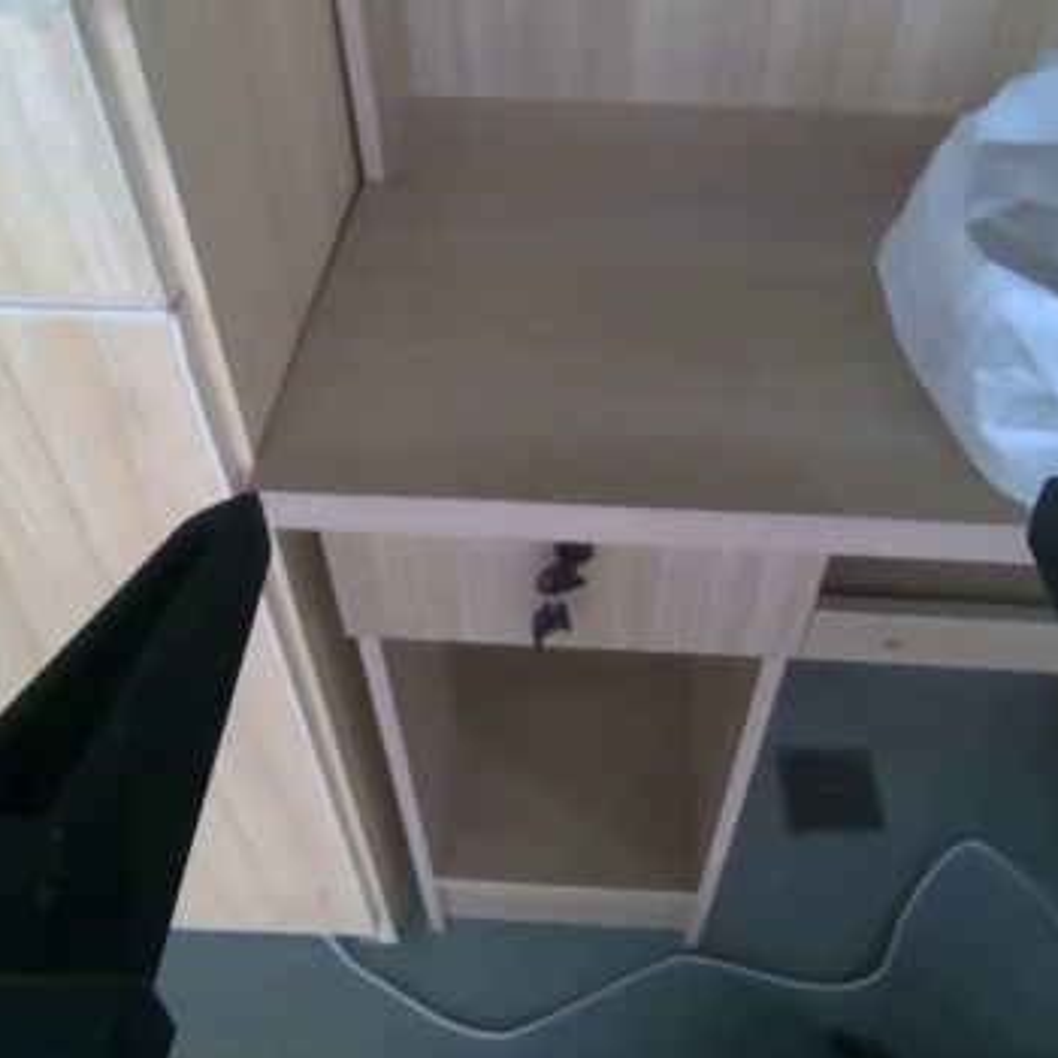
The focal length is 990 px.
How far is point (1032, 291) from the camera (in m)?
0.436
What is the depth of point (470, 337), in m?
0.575
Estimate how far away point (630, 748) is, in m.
1.001
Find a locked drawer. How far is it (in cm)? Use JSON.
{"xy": [427, 587], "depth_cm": 55.9}
